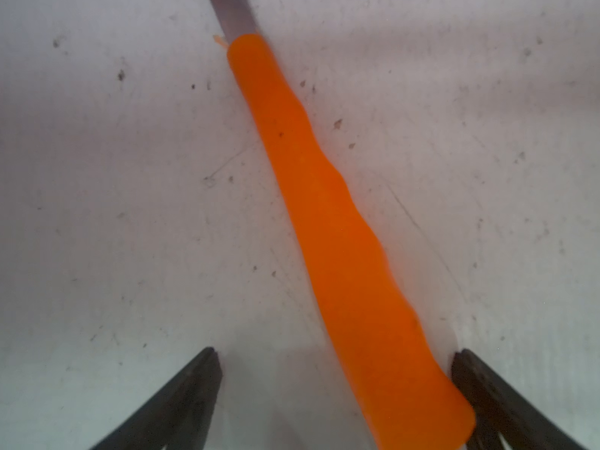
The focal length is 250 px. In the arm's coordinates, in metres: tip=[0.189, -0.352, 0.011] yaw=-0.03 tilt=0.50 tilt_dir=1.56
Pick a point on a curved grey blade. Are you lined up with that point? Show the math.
Curved grey blade: at (233, 12)
Going straight down, the gripper lands at: (332, 357)
Error right in the picture ≈ -0.038 m
Error up in the picture ≈ 0.125 m
Picture right, in the arm's axes = (cos(yaw), sin(yaw)) = (cos(-0.03), sin(-0.03)) = (1.000, -0.030)
Picture up, in the arm's axes = (-sin(yaw), cos(yaw)) = (0.030, 1.000)
Move = error right * picture right + error up * picture up = -0.038 * (1.000, -0.030) + 0.125 * (0.030, 1.000) = (-0.034, 0.126) m
New position = tip + move = (0.189, -0.352) + (-0.034, 0.126) = (0.155, -0.226) m
Length of the move = sqrt((-0.034)^2 + 0.126^2) = 0.131 m
Lined up (within 0.02 m)? 0.131 >= 0.02, so no
